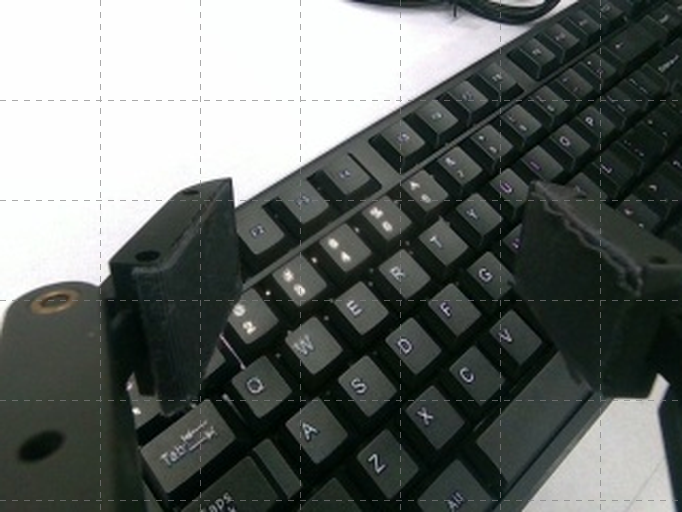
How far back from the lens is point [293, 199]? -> Approx. 15.8 centimeters
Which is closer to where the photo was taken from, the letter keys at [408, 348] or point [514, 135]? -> The letter keys at [408, 348]
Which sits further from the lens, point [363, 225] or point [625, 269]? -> Point [363, 225]
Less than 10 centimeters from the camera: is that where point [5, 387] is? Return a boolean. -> True
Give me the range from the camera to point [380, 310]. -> Approx. 14.4 centimeters
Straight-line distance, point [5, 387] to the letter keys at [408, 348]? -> Approx. 10.3 centimeters
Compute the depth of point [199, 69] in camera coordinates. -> Approx. 21.0 centimeters
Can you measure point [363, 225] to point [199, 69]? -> Approx. 11.5 centimeters
